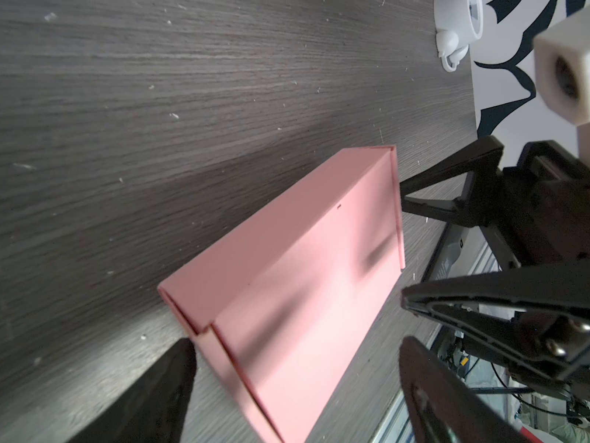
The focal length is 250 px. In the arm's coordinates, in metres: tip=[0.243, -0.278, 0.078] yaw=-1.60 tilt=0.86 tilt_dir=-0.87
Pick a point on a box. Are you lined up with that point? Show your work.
Box: at (296, 276)
Where the gripper would land if lowered vertically: (271, 342)
Error right in the picture ≈ 0.012 m
Error up in the picture ≈ 0.024 m
Picture right, in the arm's axes = (cos(yaw), sin(yaw)) = (cos(-1.60), sin(-1.60)) = (-0.029, -1.000)
Picture up, in the arm's axes = (-sin(yaw), cos(yaw)) = (1.000, -0.029)
Move = error right × picture right + error up × picture up = 0.012 × (-0.029, -1.000) + 0.024 × (1.000, -0.029) = (0.024, -0.013) m
Target = tip + move = (0.243, -0.278) + (0.024, -0.013) = (0.267, -0.291) m
Length of the move = √(0.024² + (-0.013)²) = 0.027 m
Lined up (within 0.02 m)? 0.027 ≥ 0.02, so no
